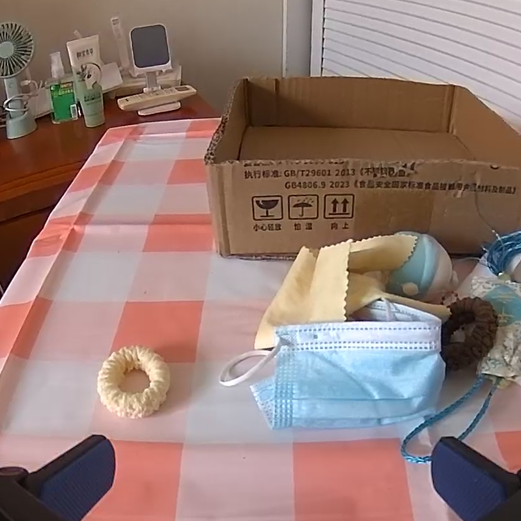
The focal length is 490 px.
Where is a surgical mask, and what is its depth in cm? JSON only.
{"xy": [375, 368], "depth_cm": 24.0}
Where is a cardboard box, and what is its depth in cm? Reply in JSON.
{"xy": [357, 163], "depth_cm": 30.0}
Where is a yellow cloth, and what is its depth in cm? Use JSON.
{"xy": [328, 283], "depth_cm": 26.3}
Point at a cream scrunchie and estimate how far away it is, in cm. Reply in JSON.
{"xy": [129, 359], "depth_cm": 27.3}
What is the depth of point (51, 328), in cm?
30.5
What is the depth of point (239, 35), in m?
0.977
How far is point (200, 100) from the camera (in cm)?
80.2
